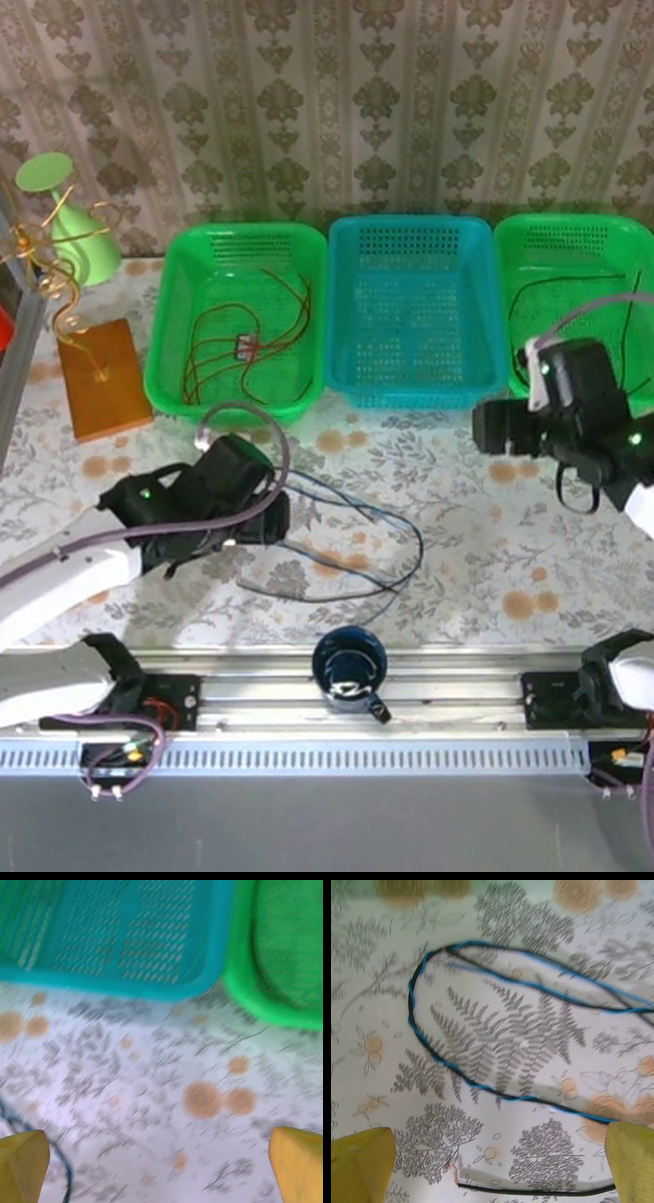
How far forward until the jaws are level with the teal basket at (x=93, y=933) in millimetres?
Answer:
314 mm
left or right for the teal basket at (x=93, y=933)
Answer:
left
